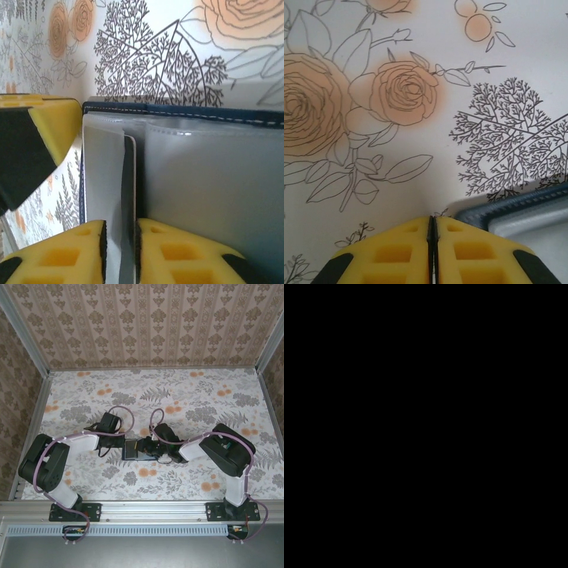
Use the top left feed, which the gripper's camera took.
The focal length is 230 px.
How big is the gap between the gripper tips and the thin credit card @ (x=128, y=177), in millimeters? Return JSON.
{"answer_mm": 21}
